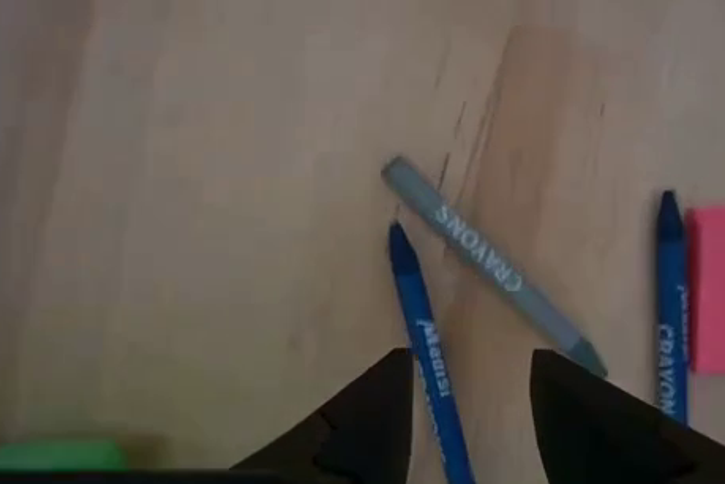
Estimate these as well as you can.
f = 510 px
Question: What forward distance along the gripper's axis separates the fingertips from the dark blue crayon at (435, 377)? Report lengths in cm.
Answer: Roughly 3.2 centimeters ahead of the tips.

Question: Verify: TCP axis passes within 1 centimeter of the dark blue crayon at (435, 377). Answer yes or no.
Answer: No

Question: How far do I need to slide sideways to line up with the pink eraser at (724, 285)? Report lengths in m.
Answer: 0.077 meters to the right to line up with the pink eraser at (724, 285).

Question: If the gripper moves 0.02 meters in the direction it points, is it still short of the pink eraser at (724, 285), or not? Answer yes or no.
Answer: Yes

